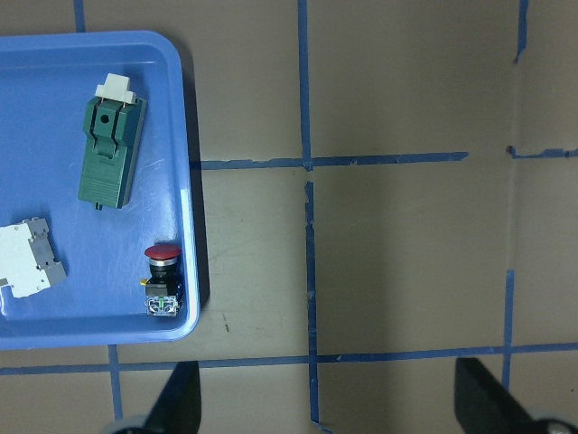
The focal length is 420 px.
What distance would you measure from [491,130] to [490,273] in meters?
0.168

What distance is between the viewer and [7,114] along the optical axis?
1.495ft

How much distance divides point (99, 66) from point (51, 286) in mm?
243

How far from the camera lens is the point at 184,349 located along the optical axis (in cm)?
50.3

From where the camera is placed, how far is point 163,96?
458 millimetres

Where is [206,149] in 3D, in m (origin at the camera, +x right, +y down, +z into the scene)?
(-0.095, -0.077, 0.469)

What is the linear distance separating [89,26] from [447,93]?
39.7cm

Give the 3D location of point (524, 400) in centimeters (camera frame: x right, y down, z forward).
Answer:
(29.3, 22.8, 52.5)

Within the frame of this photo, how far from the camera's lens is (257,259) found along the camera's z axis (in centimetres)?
49.0

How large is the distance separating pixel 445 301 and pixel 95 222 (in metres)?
0.421

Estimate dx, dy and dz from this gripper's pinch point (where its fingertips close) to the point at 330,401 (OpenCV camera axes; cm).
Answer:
(3.5, 16.9, 35.7)

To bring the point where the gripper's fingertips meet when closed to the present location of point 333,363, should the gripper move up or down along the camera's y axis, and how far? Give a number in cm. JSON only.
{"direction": "down", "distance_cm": 11.8}

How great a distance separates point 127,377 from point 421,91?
48.0 cm

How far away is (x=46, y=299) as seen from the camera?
0.488 m

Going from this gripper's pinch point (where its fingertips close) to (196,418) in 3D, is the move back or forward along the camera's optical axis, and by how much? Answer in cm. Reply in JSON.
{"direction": "back", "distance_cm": 2.0}

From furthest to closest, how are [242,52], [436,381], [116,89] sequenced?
[436,381], [242,52], [116,89]

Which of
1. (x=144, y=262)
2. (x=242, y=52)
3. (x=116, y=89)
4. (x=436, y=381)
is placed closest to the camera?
(x=116, y=89)

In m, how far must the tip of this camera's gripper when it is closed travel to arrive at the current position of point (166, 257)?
0.328

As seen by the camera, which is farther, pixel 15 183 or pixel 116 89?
pixel 15 183

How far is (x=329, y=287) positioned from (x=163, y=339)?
0.199 m

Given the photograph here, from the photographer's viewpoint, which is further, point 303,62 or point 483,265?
point 483,265

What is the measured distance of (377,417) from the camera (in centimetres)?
52.3

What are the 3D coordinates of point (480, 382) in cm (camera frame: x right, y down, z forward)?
(5.7, 4.9, 12.6)

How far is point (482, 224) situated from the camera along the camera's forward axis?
0.492 m

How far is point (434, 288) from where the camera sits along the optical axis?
50.1 centimetres

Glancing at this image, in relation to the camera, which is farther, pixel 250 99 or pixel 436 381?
pixel 436 381

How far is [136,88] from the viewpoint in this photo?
0.456 meters
